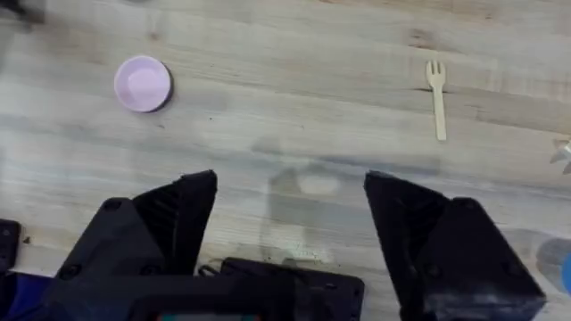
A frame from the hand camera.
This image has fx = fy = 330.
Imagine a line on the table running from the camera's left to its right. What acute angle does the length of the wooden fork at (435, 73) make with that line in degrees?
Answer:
89
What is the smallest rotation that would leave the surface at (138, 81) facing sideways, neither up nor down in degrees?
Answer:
87
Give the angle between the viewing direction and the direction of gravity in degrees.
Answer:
2
